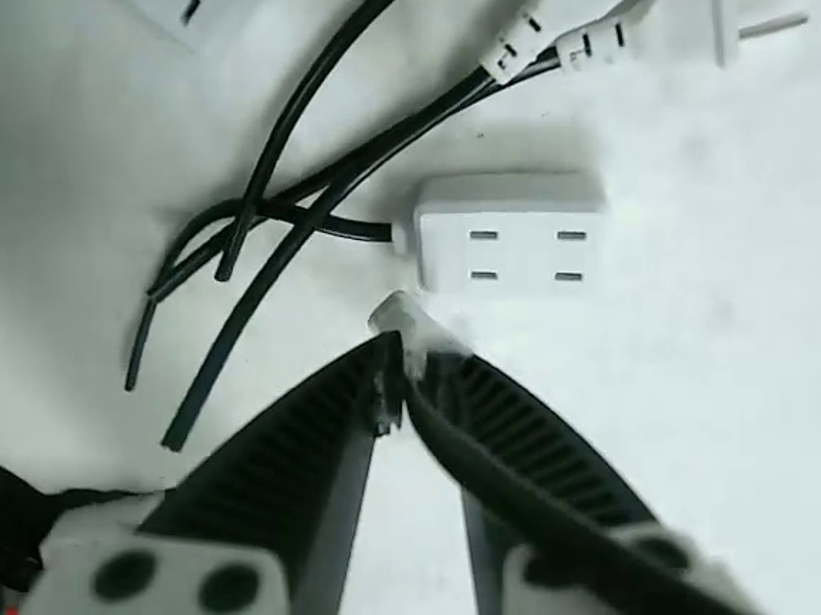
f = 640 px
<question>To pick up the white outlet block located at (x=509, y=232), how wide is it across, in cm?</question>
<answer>3.3 centimetres.</answer>
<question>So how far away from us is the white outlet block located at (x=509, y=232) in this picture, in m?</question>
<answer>0.161 metres.</answer>
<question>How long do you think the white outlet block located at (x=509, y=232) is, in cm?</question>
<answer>4.8 centimetres.</answer>
